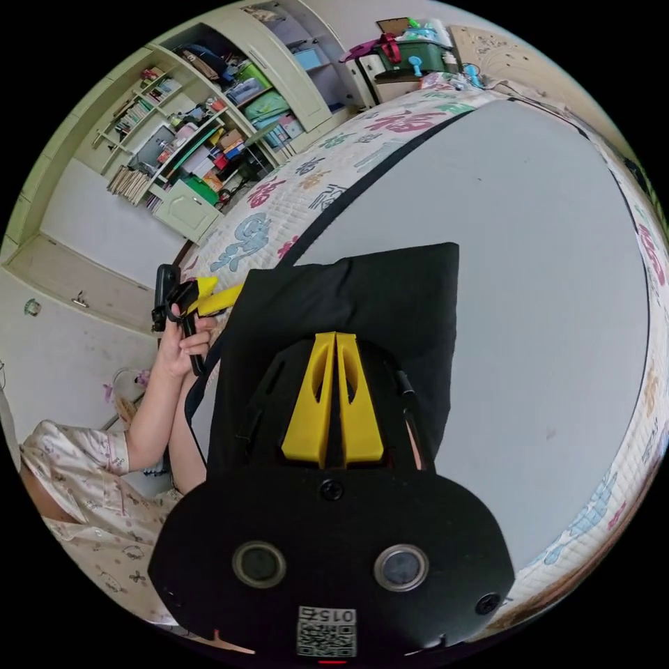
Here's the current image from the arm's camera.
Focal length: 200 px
Pixel 414,233 closer than 500 mm to the lens?
Yes
Tell me the distance from the viewpoint to pixel 490,296. Answer in mm.
156
Give me the range from the camera to pixel 446,451. Answer in mm.
138
What is the distance between the camera and pixel 458,422? Answer in mm.
141
For this photo, is pixel 172,222 or pixel 316,207 closer to the camera?
pixel 316,207
Is pixel 258,168 in excess of 700 mm from the lens?
Yes
What is the Euclidean distance between pixel 490,296 and pixel 258,168? Answer in mm.
2559
